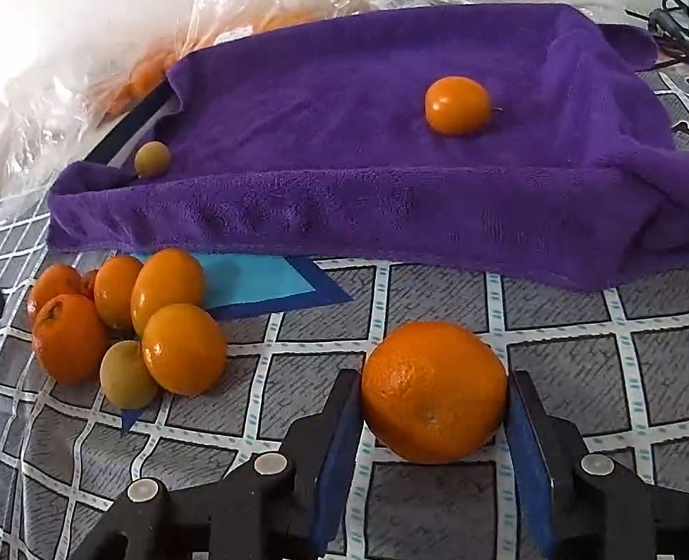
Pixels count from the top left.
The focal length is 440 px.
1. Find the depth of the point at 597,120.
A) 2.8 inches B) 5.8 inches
B
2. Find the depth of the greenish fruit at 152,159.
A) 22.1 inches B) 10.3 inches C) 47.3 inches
B
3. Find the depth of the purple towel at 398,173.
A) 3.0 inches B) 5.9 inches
B
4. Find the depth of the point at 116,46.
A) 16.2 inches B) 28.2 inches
A
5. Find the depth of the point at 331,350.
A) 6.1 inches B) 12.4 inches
A
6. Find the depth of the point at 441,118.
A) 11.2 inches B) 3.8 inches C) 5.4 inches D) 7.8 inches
D
